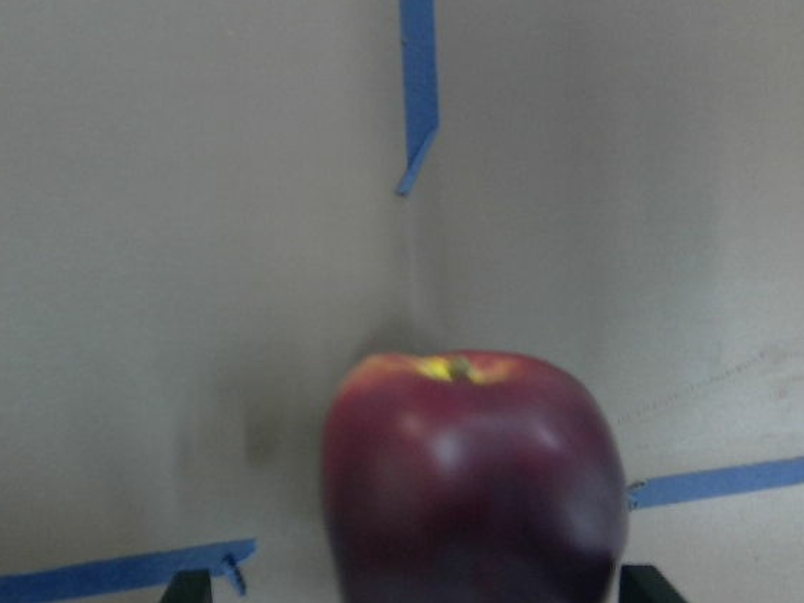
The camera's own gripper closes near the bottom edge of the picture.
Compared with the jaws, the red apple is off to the right.
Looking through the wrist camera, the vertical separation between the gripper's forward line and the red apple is 17 millimeters up.
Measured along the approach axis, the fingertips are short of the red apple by 11 millimeters.
